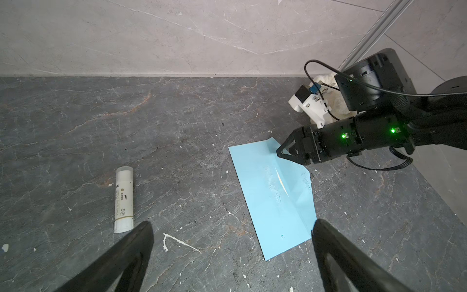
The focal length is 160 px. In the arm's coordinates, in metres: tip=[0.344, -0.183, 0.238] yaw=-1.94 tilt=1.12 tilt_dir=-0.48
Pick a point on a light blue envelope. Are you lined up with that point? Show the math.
Light blue envelope: at (274, 179)
Going straight down, the gripper lands at: (201, 256)
Error right in the picture ~ 0.152 m
Error up in the picture ~ 0.135 m
Picture right, in the arm's axes = (cos(yaw), sin(yaw)) = (cos(-1.94), sin(-1.94)) = (-0.361, -0.933)
Picture up, in the arm's axes = (-sin(yaw), cos(yaw)) = (0.933, -0.361)
Move = error right * picture right + error up * picture up = 0.152 * (-0.361, -0.933) + 0.135 * (0.933, -0.361) = (0.071, -0.191) m
New position = tip + move = (0.344, -0.183) + (0.071, -0.191) = (0.415, -0.374) m
Length of the move = sqrt(0.071**2 + (-0.191)**2) = 0.204 m
Lined up (within 0.02 m)? 0.204 >= 0.02, so no
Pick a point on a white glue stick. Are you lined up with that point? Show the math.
White glue stick: at (124, 180)
Going straight down, the gripper lands at: (201, 256)
Error right in the picture ~ -0.142 m
Error up in the picture ~ 0.096 m
Picture right, in the arm's axes = (cos(yaw), sin(yaw)) = (cos(-1.94), sin(-1.94)) = (-0.361, -0.933)
Picture up, in the arm's axes = (-sin(yaw), cos(yaw)) = (0.933, -0.361)
Move = error right * picture right + error up * picture up = -0.142 * (-0.361, -0.933) + 0.096 * (0.933, -0.361) = (0.141, 0.098) m
New position = tip + move = (0.344, -0.183) + (0.141, 0.098) = (0.485, -0.085) m
Length of the move = sqrt(0.141**2 + 0.098**2) = 0.172 m
Lined up (within 0.02 m)? 0.172 >= 0.02, so no
